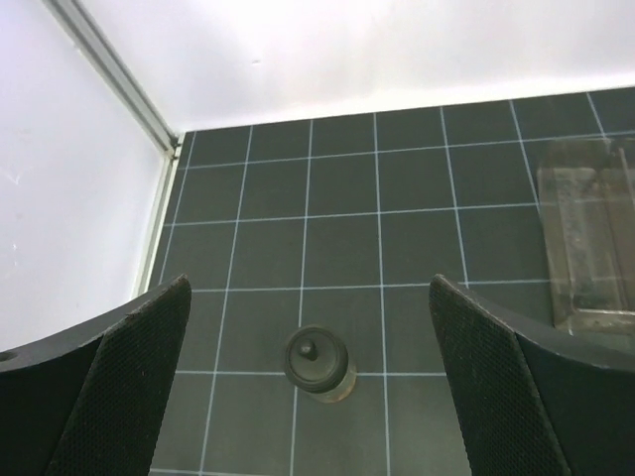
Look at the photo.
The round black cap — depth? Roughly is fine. ~35 centimetres
